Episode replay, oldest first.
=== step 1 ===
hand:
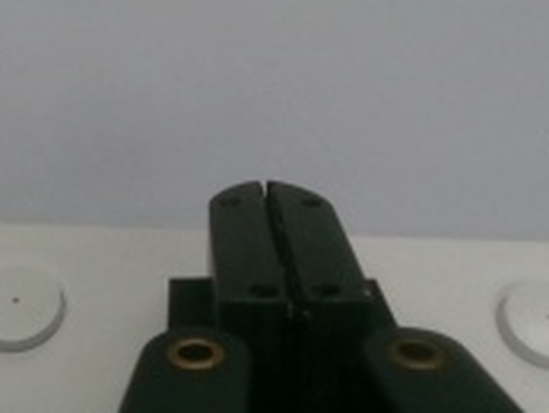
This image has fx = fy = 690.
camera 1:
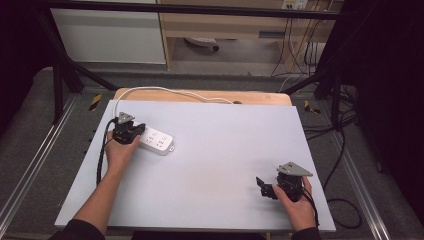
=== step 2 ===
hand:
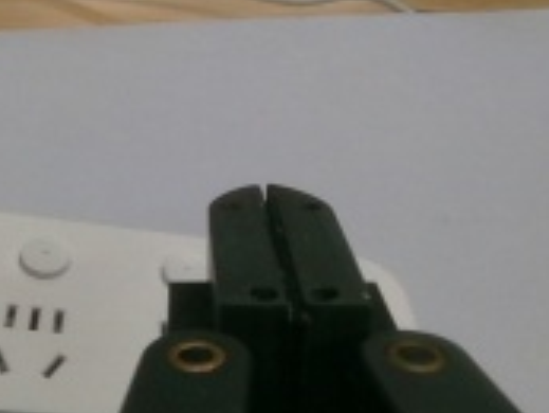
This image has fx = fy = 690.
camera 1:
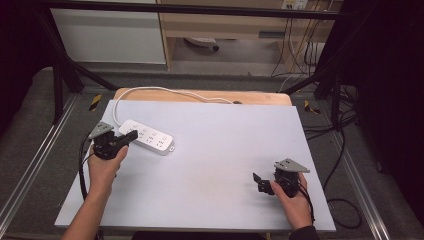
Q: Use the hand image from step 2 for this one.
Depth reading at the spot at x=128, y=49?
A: 35.0 centimetres.
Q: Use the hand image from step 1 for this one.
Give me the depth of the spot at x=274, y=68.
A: 19.5 centimetres.
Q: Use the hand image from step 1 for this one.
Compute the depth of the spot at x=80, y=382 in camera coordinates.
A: 9.9 centimetres.
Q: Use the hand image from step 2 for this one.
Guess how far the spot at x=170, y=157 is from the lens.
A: 29.4 centimetres.
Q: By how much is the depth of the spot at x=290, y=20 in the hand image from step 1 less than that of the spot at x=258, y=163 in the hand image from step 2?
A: 10.0 centimetres.
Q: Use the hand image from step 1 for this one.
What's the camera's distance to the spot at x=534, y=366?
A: 11.0 centimetres.
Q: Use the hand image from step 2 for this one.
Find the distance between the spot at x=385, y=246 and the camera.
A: 29.3 centimetres.
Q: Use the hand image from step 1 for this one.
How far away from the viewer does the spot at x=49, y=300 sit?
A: 10.4 centimetres.
